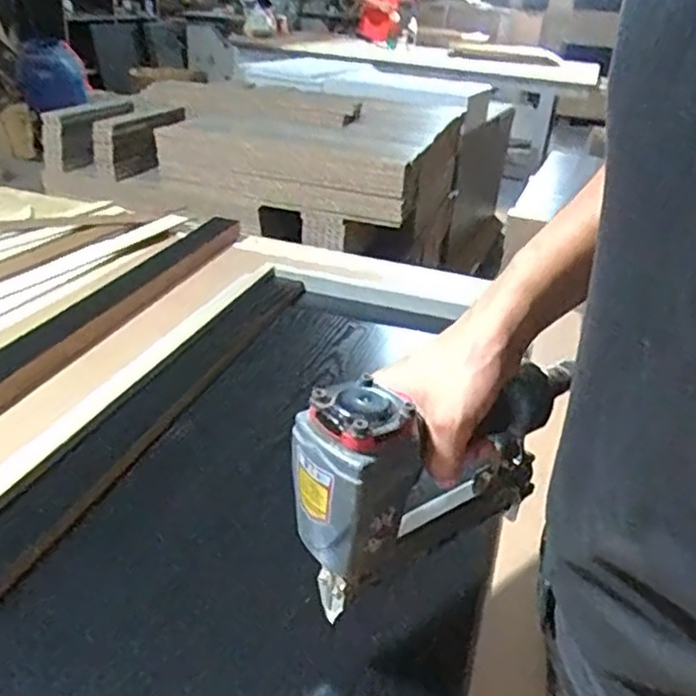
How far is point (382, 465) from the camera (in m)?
0.413
